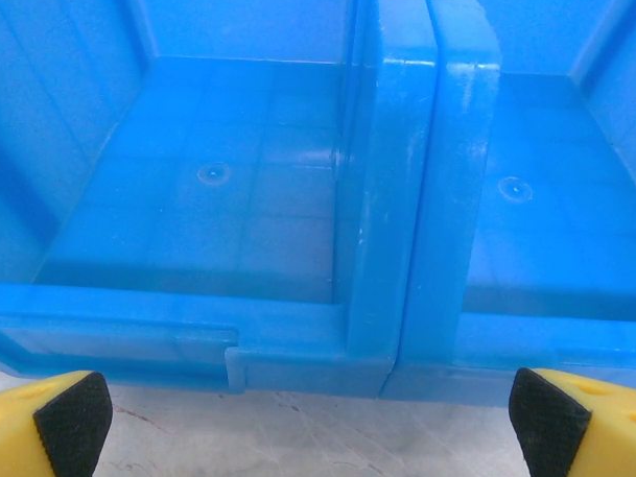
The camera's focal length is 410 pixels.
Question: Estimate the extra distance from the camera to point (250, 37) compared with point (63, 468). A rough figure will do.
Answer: 7 in

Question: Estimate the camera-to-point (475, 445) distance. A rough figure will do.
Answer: 5 in

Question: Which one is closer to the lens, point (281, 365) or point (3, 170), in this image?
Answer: point (281, 365)

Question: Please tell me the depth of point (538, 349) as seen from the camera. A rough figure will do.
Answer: 4 in

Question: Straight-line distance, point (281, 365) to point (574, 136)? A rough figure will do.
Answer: 9 in

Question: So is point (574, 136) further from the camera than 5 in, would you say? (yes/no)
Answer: yes

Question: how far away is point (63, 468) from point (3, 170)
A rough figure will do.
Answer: 5 in

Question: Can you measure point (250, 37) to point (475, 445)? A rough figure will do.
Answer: 10 in

